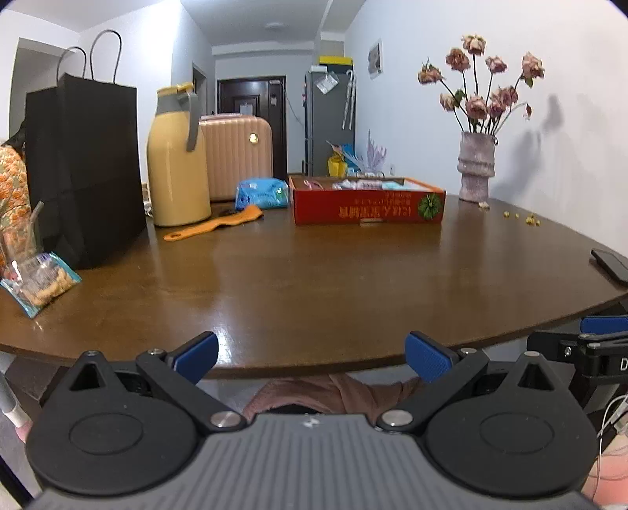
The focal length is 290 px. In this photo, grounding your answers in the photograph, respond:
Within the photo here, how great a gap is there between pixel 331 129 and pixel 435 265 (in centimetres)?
311.2

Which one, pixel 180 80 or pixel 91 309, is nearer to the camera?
pixel 91 309

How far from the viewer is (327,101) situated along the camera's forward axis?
2971 mm

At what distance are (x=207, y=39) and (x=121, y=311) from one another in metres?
4.796

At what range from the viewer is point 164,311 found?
0.919ft

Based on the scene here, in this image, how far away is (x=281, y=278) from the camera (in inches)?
13.88

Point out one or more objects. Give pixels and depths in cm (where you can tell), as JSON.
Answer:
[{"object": "red cardboard box", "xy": [369, 210], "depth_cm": 56.6}, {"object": "brown table", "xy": [314, 275], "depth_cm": 36.2}, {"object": "clear snack bag", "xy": [43, 283]}, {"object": "yellow thermos jug", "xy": [179, 157], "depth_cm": 52.7}, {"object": "dark phone", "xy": [612, 265]}, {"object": "orange comb", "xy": [201, 228], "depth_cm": 55.0}]

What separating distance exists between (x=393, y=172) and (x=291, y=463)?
2.307 meters

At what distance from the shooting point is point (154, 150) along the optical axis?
0.513 metres

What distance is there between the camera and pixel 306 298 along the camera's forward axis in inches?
12.18

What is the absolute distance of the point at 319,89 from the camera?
2.915 metres

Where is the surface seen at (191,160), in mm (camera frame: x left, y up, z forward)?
(255, 213, 550)

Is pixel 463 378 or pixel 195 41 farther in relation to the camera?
pixel 195 41

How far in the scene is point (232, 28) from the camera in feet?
10.081

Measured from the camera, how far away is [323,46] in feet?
10.567

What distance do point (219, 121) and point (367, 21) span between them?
2.640 metres

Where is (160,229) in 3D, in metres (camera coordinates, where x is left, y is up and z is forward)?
(0.322, 0.068, 0.557)

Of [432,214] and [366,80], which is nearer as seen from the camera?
[432,214]
